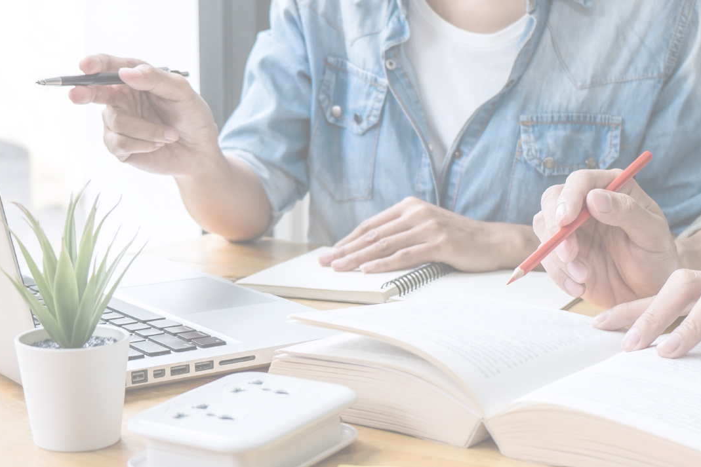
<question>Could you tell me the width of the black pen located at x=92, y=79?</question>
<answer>roughly 0.8 cm</answer>
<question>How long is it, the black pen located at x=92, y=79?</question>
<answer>roughly 12.0 cm</answer>
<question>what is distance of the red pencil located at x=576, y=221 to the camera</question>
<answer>roughly 87.2 cm</answer>
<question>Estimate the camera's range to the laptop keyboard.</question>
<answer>roughly 81.2 cm</answer>
